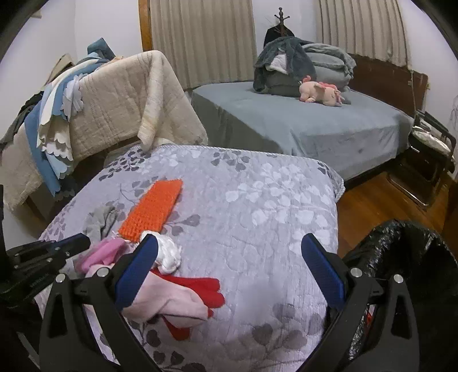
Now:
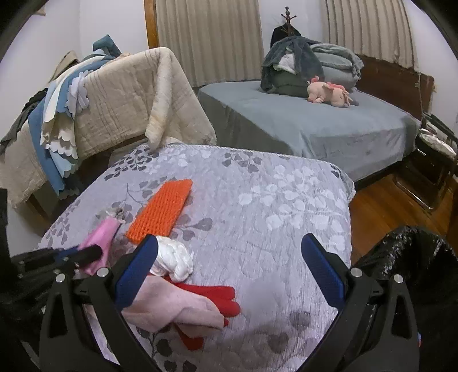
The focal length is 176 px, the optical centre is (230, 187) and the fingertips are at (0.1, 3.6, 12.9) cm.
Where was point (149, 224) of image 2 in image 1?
[141, 221]
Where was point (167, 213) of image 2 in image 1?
[158, 210]
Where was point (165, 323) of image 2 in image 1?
[151, 314]
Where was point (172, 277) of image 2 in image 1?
[160, 269]
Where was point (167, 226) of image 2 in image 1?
[159, 223]
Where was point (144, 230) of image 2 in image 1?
[137, 226]
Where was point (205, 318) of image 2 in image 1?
[189, 309]
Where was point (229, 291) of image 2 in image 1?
[213, 283]
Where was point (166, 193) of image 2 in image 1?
[157, 192]
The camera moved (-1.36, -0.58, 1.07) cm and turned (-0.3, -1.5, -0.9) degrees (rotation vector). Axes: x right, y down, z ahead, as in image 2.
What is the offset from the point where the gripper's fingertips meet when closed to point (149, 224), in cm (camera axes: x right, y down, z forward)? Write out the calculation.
In image 1: (141, 221)
Lens distortion: too large to triangulate
Depth ≈ 23.1 cm
Right of the camera ≈ -11.7 cm
Down from the camera ≈ 5.3 cm
From the fingertips = (right, down, depth) − fingertips = (-11.7, 5.3, 23.1) − (0.1, 3.6, 12.9) = (-11.8, 1.7, 10.2) cm
Between the fingers? no
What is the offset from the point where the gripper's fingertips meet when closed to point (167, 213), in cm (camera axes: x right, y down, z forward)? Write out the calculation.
In image 1: (158, 210)
Lens distortion: small
With the camera's turn undone = (158, 210) rotated by (0.3, 1.5, 0.9) degrees = (163, 208)
Parallax in y = 208 − 213 = -5 px, too small to triangulate
Depth ≈ 24.8 cm
Right of the camera ≈ -9.4 cm
Down from the camera ≈ 3.8 cm
From the fingertips = (right, down, depth) − fingertips = (-9.4, 3.8, 24.8) − (0.1, 3.6, 12.9) = (-9.5, 0.2, 11.9) cm
Between the fingers? no
